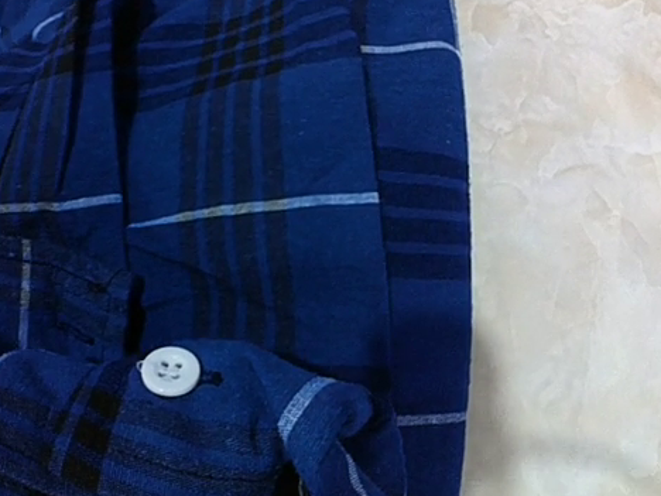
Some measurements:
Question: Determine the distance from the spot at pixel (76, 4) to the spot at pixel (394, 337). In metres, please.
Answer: Approximately 0.168 metres

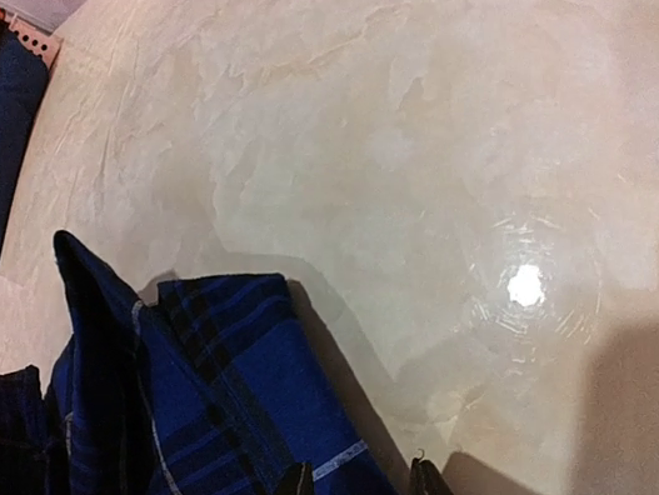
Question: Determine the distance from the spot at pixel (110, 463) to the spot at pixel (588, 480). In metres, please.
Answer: Approximately 0.174 metres

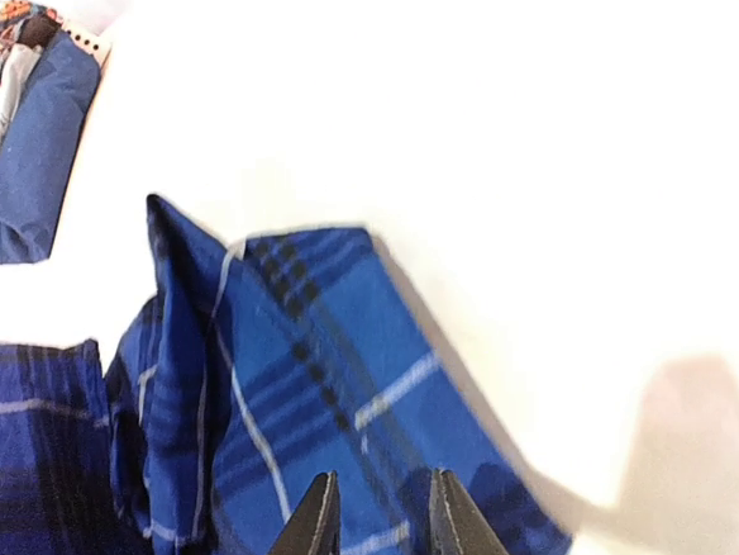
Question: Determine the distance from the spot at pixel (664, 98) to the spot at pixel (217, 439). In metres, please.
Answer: Approximately 0.224 metres

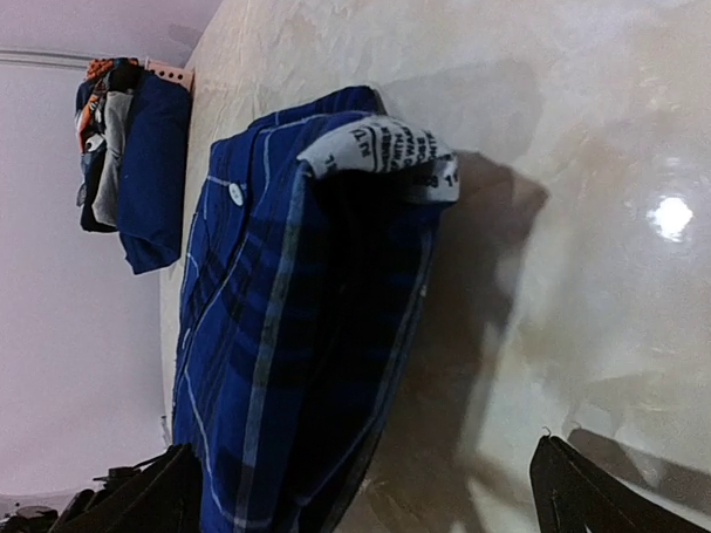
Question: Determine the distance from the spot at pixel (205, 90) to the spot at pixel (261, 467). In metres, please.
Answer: Approximately 0.513 metres

